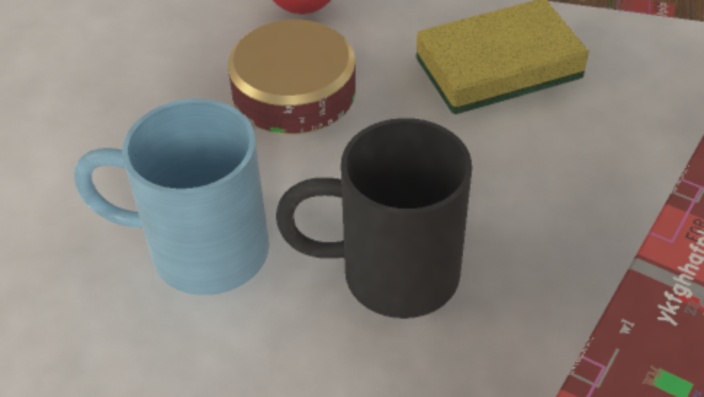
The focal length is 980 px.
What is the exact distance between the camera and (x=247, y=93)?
25.18 inches

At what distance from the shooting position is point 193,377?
1.756 ft

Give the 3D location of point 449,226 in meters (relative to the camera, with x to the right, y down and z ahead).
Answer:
(0.050, 0.015, 0.509)

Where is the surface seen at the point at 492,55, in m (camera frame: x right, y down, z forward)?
(0.095, -0.097, 0.669)

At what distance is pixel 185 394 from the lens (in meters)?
0.53

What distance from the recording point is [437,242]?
1.683 ft

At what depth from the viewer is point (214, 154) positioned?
0.58 m

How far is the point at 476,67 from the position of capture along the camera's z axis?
26.06 inches

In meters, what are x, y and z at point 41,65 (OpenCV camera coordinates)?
(-0.222, -0.095, 0.709)

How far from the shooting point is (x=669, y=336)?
0.22 m

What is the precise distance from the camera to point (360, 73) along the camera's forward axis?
2.289 feet

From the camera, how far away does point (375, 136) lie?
1.755ft
